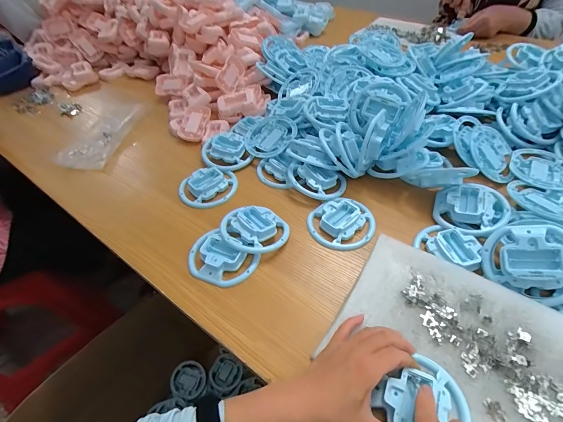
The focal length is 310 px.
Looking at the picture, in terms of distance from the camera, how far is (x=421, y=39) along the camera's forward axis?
3.059ft

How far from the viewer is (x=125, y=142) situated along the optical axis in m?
0.680

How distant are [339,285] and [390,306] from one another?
0.226ft

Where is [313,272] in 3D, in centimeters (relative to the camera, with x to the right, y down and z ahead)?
(4.5, 8.7, 44.0)

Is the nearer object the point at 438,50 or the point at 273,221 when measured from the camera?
the point at 273,221

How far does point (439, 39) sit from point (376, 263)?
80.5 cm

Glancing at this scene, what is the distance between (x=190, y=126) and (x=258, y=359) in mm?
492

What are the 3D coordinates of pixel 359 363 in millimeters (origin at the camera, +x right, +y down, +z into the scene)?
(77, 151, 308)

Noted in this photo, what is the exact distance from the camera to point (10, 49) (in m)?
0.975

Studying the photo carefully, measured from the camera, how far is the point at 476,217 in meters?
0.453

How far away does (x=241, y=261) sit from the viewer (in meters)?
0.445

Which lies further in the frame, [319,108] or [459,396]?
[319,108]

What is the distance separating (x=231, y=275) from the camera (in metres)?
0.439

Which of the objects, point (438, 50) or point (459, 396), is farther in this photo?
point (438, 50)

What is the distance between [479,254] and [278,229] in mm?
281

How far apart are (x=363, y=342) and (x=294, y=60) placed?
25.75 inches

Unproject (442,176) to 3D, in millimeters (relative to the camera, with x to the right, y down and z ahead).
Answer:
(240, -51, 463)

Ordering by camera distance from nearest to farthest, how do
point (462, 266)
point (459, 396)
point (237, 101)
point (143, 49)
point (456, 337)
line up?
point (459, 396), point (456, 337), point (462, 266), point (237, 101), point (143, 49)

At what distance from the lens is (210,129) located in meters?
0.672

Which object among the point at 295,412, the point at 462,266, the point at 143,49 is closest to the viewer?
the point at 295,412

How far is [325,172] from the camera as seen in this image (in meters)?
0.542

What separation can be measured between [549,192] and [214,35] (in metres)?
0.788

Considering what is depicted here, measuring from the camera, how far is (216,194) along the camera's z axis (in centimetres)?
54.7
